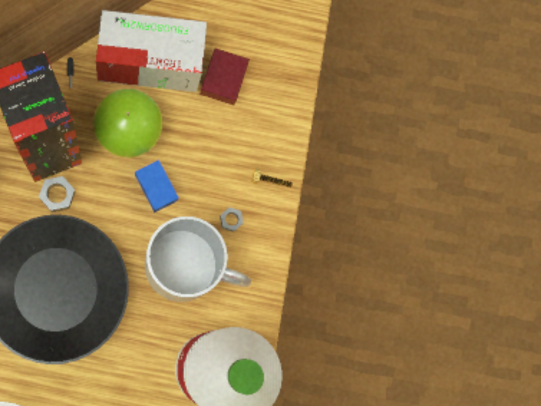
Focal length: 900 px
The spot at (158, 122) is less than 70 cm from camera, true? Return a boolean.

False

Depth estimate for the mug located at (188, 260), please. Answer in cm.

110.2

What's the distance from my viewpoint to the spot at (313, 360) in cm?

188.3

